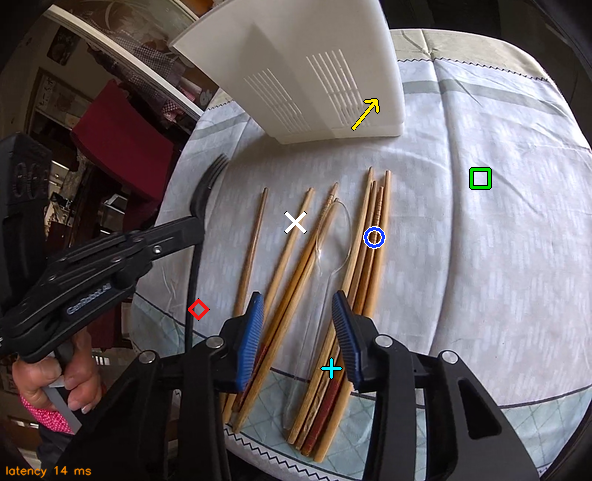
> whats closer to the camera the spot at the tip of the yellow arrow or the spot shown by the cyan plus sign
spot at the tip of the yellow arrow
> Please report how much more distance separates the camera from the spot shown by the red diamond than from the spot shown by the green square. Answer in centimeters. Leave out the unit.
10.7
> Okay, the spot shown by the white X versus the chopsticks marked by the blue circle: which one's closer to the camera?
chopsticks marked by the blue circle
